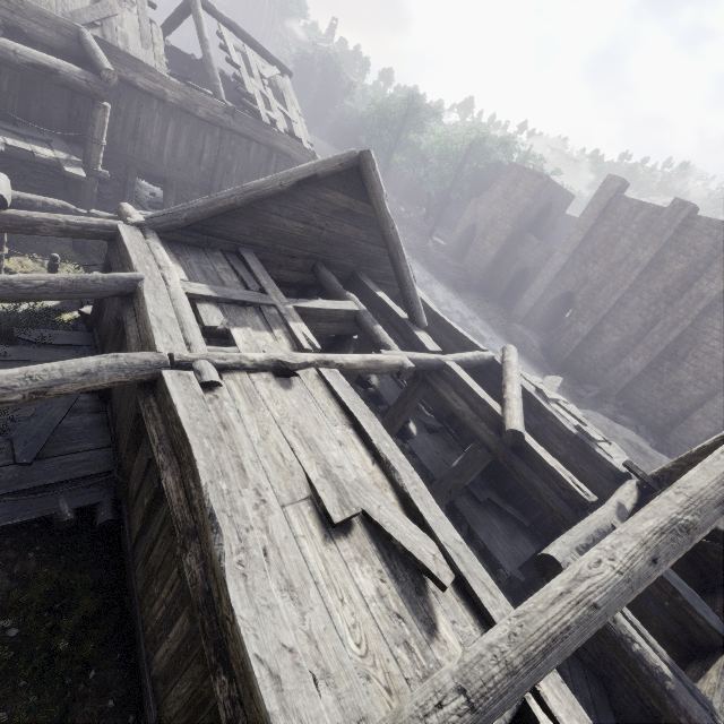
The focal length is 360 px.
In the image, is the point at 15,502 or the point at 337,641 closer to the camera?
the point at 337,641

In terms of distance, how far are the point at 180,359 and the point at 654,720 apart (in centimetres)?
1263

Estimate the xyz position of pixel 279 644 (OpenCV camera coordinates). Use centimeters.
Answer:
(-67, 232, 297)

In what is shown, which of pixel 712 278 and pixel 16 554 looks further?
pixel 712 278

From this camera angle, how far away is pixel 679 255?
76.6 ft

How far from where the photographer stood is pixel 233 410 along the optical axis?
15.8 ft

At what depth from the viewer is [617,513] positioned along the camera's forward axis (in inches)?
269

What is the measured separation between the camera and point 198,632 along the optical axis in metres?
3.64

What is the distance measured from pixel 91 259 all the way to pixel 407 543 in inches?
528

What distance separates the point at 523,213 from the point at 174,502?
35.4 m

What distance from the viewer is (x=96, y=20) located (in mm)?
11672

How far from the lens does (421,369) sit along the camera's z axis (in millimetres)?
8844

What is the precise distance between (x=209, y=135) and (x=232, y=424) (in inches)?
577

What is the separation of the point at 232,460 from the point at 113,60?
14.3 m

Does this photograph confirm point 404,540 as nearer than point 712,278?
Yes

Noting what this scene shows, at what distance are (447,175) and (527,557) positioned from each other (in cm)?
3958

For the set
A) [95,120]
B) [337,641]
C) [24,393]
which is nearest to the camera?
[337,641]

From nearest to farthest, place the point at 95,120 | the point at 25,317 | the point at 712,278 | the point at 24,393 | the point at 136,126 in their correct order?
the point at 24,393, the point at 25,317, the point at 95,120, the point at 136,126, the point at 712,278

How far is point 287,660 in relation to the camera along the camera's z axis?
291 centimetres

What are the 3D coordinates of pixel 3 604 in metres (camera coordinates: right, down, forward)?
(-4.83, 3.27, 4.88)

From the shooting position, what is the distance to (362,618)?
3.48m

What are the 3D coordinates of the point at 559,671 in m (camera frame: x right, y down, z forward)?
(4.95, 7.75, 9.07)

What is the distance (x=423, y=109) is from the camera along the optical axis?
41000 mm
